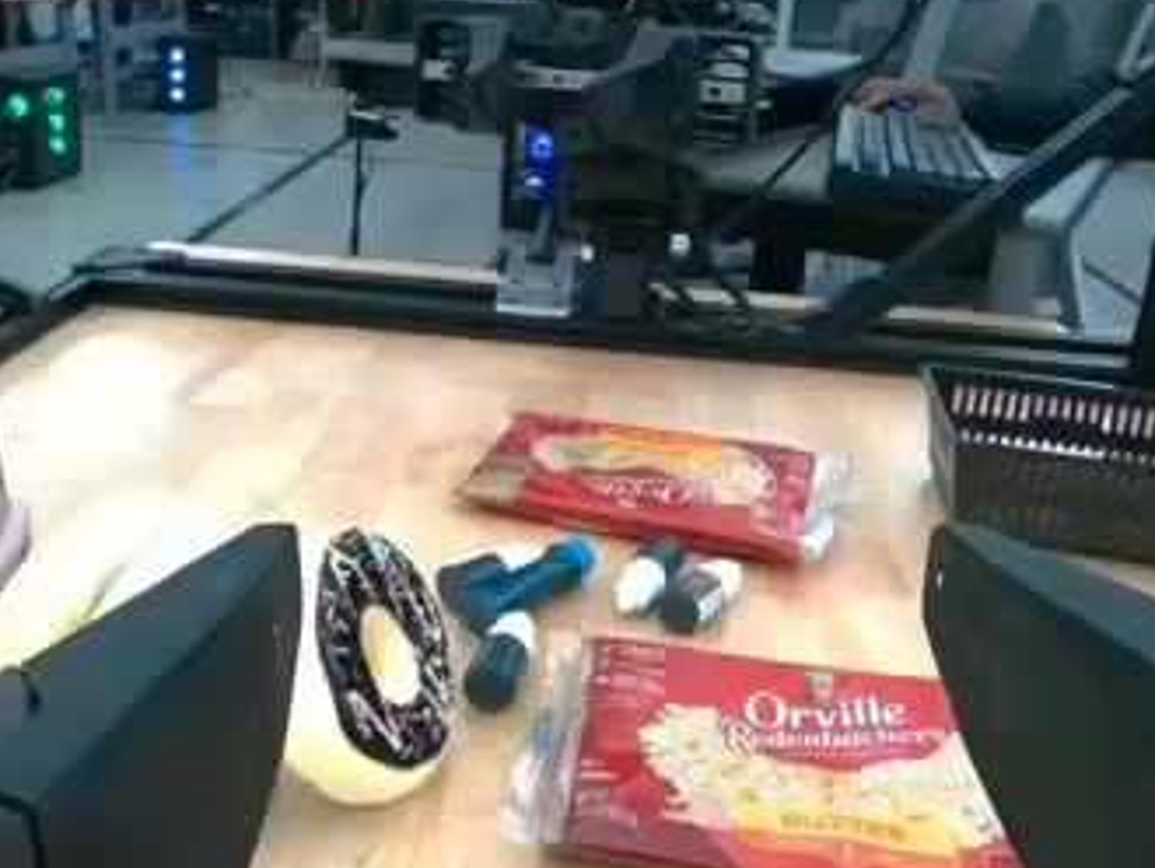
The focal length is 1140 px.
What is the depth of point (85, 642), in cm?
7.9
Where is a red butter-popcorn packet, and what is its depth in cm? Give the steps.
Pixel: (642, 481)
Endpoints: (487, 454), (835, 515)
Span in pixels = sqrt((835 - 487)**2 + (515 - 454)**2) = 353 px
True span ~ 16.9 cm
Depth = focal length * true span / span in pixels = 1140 * 16.9 / 353 = 54.6 cm
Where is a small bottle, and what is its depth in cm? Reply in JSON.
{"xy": [656, 565], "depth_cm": 45.8}
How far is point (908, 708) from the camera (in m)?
0.375
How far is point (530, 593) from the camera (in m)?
0.438
